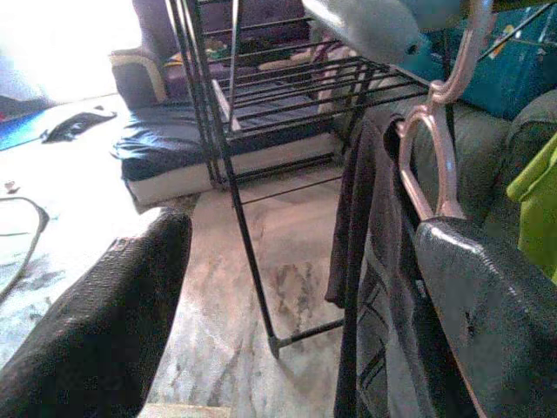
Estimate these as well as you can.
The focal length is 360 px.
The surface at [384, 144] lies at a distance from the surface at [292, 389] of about 28 inches.
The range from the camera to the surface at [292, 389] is 32 inches.
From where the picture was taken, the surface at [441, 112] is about 8 inches away.
